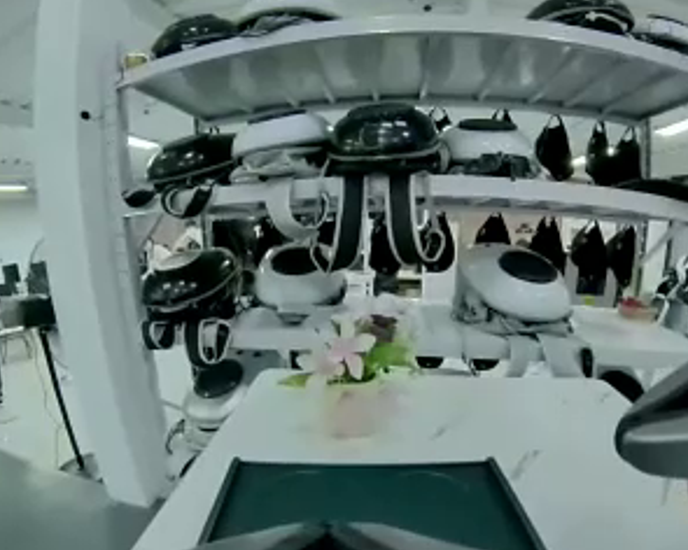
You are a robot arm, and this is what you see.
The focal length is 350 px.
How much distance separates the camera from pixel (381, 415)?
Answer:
Along the camera's viewing axis, pixel (381, 415) is 50.3 cm out.
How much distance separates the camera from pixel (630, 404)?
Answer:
Along the camera's viewing axis, pixel (630, 404) is 51.4 cm out.
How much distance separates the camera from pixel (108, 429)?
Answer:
Along the camera's viewing axis, pixel (108, 429) is 104.1 cm out.
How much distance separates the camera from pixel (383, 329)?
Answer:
Along the camera's viewing axis, pixel (383, 329) is 48.3 cm out.
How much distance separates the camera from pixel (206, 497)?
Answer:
Along the camera's viewing axis, pixel (206, 497) is 32.6 cm out.
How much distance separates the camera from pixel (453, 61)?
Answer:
Along the camera's viewing axis, pixel (453, 61) is 105.0 cm out.
